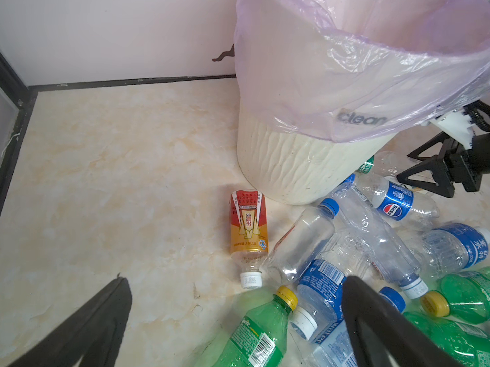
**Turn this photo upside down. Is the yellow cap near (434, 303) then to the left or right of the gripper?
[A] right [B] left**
B

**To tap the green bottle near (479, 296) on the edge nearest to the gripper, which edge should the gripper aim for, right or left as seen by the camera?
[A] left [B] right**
A

